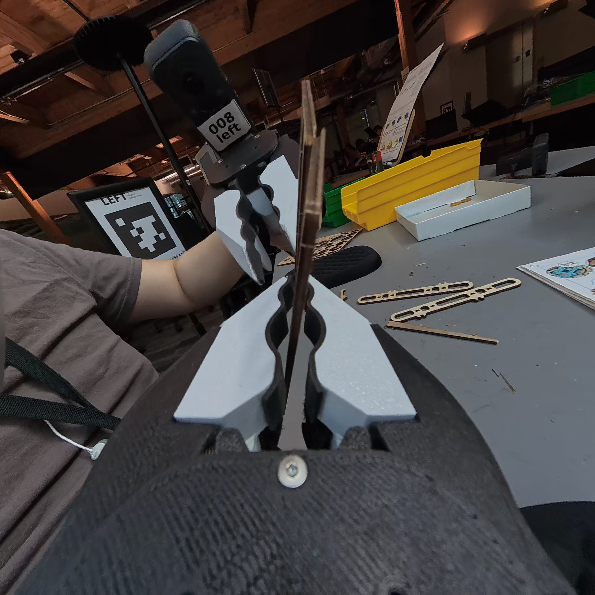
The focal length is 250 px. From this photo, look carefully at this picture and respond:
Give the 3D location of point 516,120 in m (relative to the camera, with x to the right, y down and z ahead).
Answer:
(1.527, -1.237, 1.741)

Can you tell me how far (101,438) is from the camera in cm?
23.6

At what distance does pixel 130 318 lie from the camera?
0.394 meters

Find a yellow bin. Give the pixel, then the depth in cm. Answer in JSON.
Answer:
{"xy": [409, 183], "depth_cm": 56.7}

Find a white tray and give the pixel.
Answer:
(463, 206)

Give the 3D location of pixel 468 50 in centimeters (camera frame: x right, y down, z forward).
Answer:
(331.3, -478.7, 484.7)

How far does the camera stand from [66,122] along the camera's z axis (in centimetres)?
411.9

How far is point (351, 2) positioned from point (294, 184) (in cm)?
584.7

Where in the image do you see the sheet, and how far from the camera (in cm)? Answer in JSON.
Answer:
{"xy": [309, 180], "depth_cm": 6.1}

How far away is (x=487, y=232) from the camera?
376 millimetres

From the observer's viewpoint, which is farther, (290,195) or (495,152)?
(495,152)

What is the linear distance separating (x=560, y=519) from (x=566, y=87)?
2.609 meters

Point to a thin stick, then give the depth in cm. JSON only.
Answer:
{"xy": [441, 333], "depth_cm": 23.0}

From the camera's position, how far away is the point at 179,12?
2.804 meters

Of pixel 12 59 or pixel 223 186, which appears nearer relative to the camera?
pixel 223 186

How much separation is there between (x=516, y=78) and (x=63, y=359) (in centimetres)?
784.1

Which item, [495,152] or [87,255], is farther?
[495,152]

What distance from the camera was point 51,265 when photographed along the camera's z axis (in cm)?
32.3

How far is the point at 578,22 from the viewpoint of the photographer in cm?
379.6

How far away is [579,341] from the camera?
0.583 feet

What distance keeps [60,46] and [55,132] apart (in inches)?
78.52
